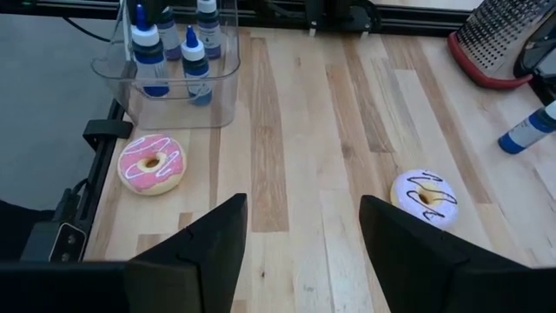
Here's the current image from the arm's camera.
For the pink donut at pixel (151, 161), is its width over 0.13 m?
Nope
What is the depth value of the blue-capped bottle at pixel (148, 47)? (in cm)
34.1 cm
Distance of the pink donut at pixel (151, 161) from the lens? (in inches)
14.3 in
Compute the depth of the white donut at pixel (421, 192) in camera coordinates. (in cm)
36.4 cm
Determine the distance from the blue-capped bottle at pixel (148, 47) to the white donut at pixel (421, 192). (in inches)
15.4 in
